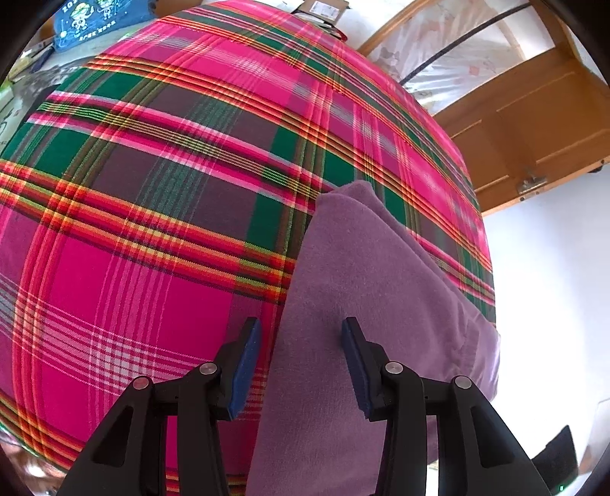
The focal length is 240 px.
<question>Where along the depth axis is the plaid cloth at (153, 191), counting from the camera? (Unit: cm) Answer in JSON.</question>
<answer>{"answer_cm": 11.2}</answer>
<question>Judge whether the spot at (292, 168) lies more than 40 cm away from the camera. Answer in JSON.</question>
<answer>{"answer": false}</answer>
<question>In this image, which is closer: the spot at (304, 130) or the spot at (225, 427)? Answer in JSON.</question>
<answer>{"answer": "spot at (225, 427)"}</answer>
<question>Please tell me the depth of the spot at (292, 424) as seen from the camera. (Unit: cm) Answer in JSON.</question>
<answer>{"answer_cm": 9.2}</answer>
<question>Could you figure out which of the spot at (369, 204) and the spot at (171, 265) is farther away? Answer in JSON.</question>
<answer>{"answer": "spot at (369, 204)"}</answer>
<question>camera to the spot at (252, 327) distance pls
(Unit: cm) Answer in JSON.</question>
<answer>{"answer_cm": 10.4}</answer>
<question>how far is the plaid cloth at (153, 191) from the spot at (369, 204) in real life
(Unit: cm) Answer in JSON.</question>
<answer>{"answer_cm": 14.4}</answer>
